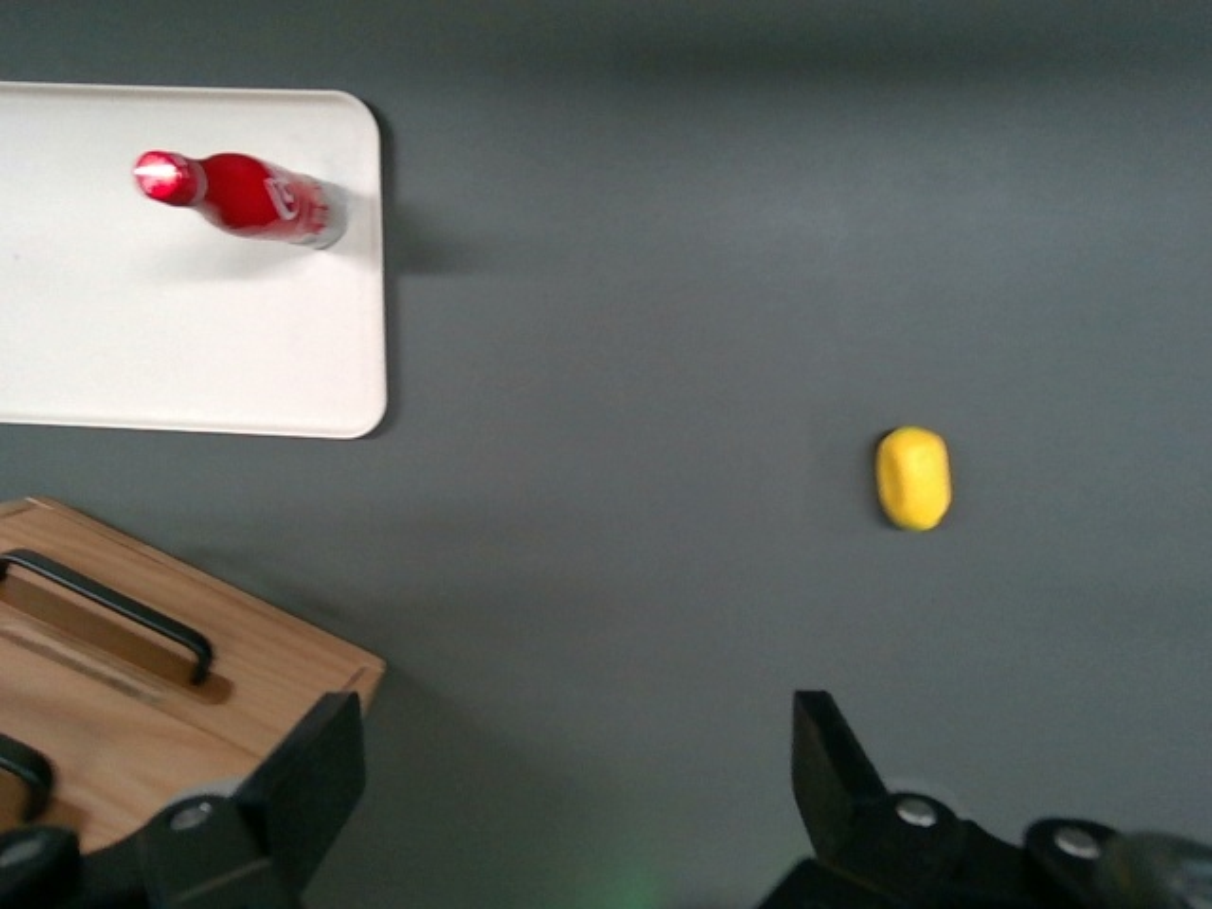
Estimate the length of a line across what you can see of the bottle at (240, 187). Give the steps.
Physical size ≈ 4.8 cm
Edge pixels: (226, 229), (251, 155)
Size in the image = √((251 − 226)² + (229 − 155)²) = 78 px
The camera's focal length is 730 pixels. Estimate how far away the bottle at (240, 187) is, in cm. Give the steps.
Distance = focal length × physical size / size in the image = 730 × 4.8 / 78 = 44.9 cm
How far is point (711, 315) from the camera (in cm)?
57.0
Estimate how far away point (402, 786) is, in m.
0.666
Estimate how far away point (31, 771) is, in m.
0.404
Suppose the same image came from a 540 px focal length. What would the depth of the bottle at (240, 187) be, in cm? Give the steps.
Distance = focal length × physical size / size in the image = 540 × 4.8 / 78 = 33.2 cm
